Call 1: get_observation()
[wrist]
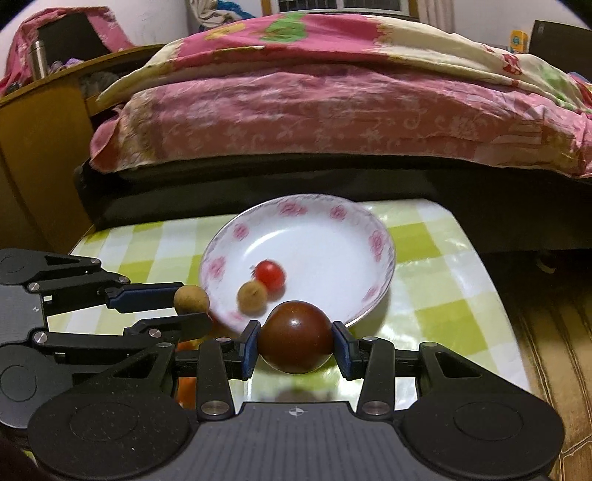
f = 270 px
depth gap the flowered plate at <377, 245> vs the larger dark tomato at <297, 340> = 5.1 inches
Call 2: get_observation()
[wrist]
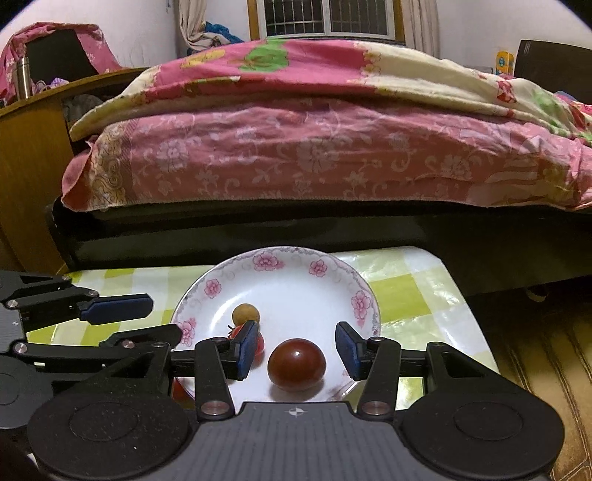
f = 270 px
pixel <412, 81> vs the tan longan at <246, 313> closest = the tan longan at <246, 313>
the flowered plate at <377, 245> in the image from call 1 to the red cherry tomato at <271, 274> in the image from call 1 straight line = 4.0 inches
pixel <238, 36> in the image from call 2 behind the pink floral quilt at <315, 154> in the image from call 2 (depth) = 64.4 inches
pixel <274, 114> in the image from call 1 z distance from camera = 11.0 inches
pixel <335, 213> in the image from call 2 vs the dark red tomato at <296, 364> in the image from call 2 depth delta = 4.9 inches
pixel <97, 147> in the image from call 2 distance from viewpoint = 10.9 inches
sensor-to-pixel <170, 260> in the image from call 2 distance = 12.8 inches
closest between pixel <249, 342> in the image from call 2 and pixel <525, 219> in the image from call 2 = pixel <249, 342> in the image from call 2
